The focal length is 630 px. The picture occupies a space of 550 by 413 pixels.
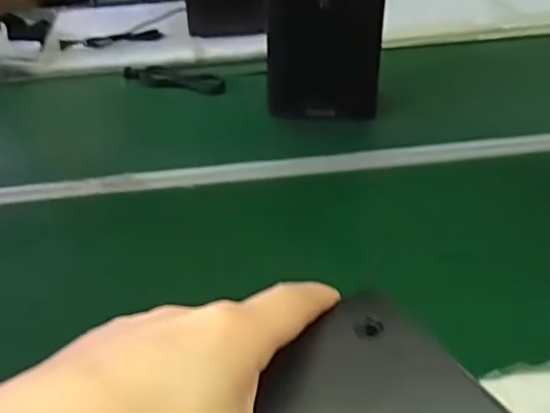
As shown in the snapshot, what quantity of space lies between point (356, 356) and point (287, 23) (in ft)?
2.867

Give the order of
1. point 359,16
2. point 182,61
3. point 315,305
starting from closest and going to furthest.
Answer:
point 315,305, point 359,16, point 182,61

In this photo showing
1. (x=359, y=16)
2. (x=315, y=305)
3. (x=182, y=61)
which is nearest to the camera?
(x=315, y=305)

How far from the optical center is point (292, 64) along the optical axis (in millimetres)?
1084

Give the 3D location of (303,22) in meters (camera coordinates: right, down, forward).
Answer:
(0.047, -0.306, 1.042)

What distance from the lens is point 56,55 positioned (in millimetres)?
1306

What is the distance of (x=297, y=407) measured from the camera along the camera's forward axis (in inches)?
9.65

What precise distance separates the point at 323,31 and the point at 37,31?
719mm

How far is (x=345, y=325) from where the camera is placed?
0.864ft

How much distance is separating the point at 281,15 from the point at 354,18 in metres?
0.119

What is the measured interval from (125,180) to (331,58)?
41.0cm

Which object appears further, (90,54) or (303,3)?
(90,54)

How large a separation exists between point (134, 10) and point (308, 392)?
4.638ft

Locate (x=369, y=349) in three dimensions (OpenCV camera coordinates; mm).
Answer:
(37, 57, 257)

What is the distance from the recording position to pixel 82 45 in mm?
1351

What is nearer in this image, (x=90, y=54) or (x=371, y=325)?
(x=371, y=325)

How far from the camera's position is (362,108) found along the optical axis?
1111mm

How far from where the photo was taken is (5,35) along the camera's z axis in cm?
122.2

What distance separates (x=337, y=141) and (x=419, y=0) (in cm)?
60.6

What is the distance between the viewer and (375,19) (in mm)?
1023

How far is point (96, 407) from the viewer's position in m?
0.162

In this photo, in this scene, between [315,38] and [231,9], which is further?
[231,9]

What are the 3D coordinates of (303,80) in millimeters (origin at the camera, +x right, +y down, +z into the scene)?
(49, -219, 1095)
